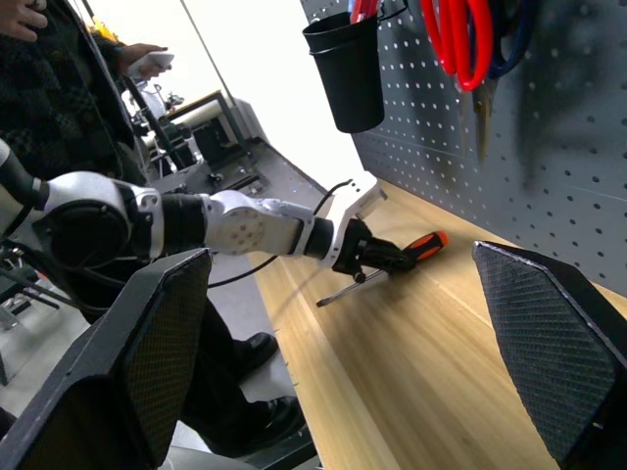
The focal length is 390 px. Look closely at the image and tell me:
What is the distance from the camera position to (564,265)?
75mm

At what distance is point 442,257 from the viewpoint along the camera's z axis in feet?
1.600

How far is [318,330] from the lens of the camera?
0.479 meters

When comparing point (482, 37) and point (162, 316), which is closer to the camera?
point (162, 316)

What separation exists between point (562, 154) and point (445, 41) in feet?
0.427

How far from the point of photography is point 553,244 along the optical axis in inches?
14.64

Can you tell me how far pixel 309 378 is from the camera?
1.382ft

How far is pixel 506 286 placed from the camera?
8.7 centimetres

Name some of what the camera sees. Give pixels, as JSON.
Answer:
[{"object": "person", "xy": [59, 59]}]

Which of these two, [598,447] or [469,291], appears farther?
[469,291]

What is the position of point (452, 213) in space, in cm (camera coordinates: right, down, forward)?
(20.1, -2.9, 54.7)

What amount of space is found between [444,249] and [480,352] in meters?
0.170

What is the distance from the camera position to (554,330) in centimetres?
7.0

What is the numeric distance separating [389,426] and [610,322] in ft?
1.027

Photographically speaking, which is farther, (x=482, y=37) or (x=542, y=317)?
(x=482, y=37)

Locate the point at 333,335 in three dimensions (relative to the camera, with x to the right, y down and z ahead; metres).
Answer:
(0.027, 0.121, 0.460)

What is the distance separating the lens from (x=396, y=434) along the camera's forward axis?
0.325m

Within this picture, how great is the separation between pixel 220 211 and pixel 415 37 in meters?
0.272
